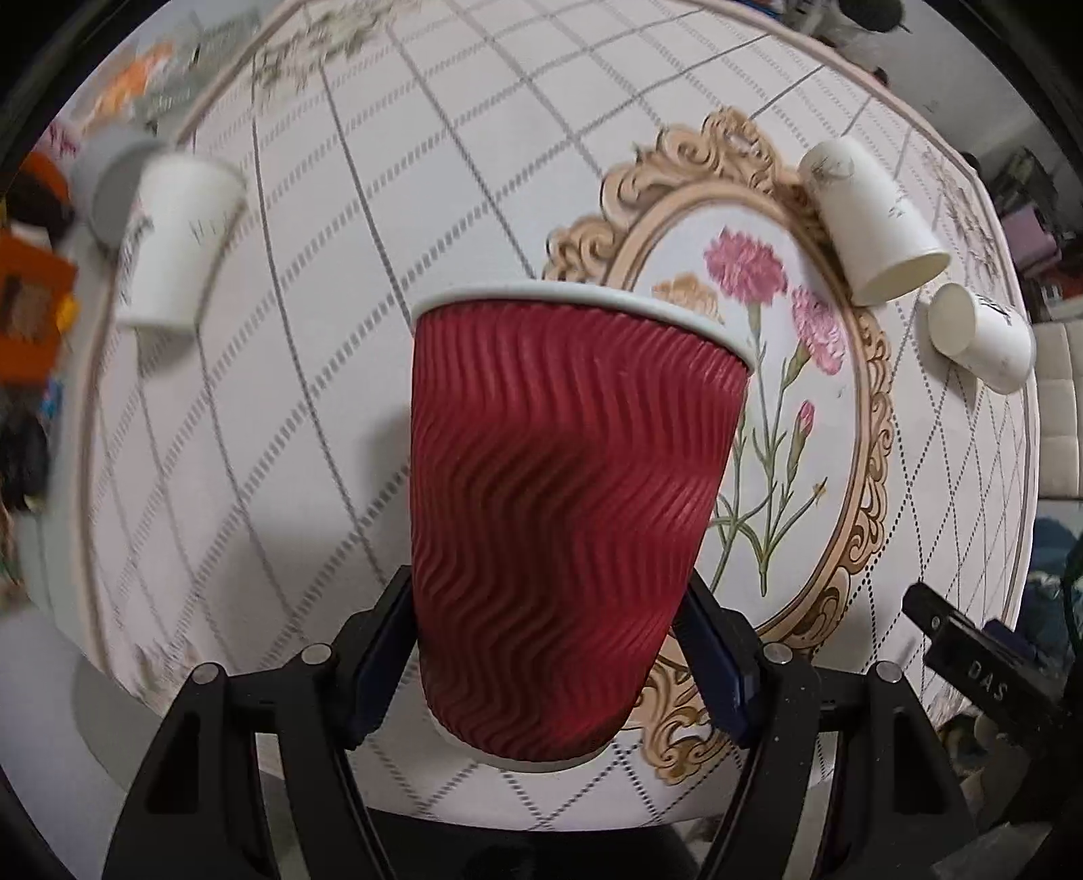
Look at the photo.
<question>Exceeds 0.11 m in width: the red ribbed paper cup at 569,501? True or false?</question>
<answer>false</answer>
